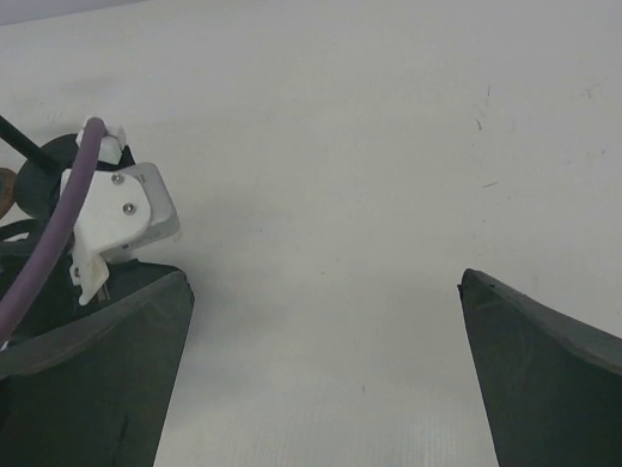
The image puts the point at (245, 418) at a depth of 35.0 cm.
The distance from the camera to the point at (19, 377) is 7.2 cm.
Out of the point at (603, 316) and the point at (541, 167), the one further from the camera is the point at (541, 167).
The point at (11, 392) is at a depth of 6.8 cm.
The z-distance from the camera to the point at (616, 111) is 38.8 cm.
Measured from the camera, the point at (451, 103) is 44.4 cm away.
